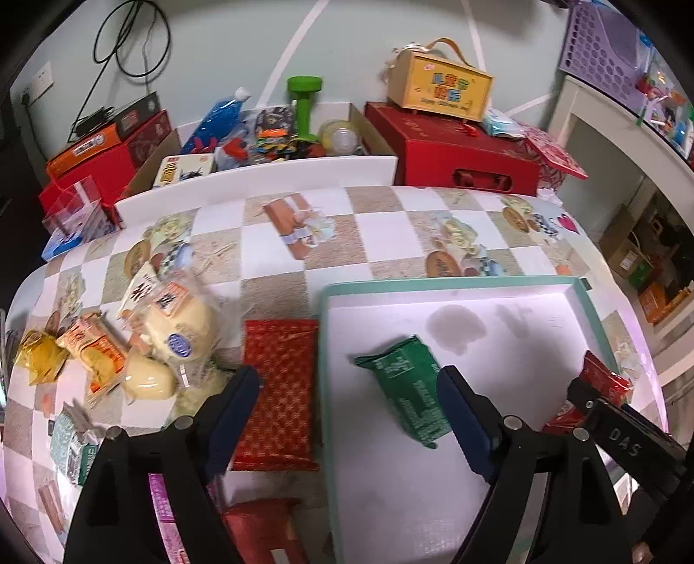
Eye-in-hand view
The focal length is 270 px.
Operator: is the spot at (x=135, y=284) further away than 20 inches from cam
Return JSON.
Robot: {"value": false}
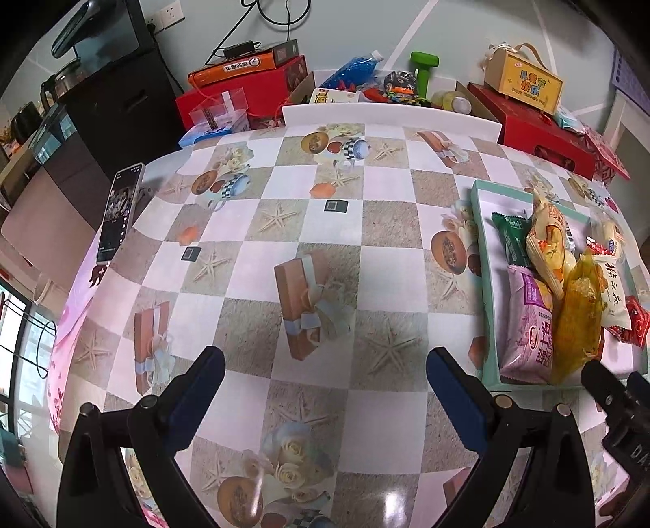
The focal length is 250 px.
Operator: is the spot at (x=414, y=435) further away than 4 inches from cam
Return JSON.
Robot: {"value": true}
